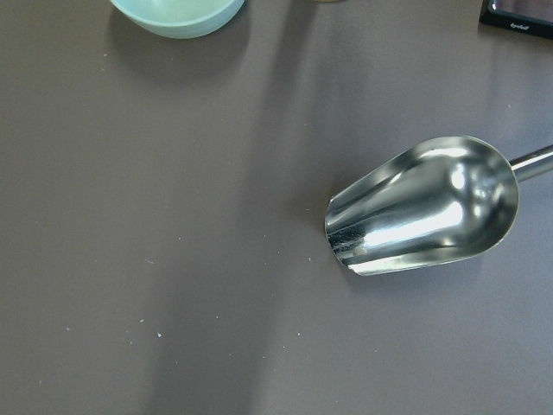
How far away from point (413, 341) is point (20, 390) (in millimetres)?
334

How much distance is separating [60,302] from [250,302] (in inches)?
6.51

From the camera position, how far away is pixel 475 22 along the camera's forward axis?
1.214 ft

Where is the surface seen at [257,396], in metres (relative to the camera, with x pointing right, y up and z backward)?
(-0.016, -0.158, -0.331)

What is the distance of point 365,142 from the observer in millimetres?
357

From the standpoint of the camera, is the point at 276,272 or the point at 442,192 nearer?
the point at 442,192

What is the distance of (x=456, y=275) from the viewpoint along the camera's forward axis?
339 mm

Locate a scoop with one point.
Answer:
(423, 207)

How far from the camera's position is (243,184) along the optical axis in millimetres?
356

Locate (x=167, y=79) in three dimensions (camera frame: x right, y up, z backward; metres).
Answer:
(-0.103, 0.118, -0.371)

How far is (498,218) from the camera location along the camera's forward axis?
31.6 centimetres

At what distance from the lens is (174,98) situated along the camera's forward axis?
0.368 metres

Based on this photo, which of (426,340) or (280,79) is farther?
(280,79)

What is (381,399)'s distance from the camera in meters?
0.328

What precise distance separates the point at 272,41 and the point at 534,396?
379mm

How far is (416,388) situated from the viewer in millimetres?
328

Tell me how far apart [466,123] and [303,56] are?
0.159 m
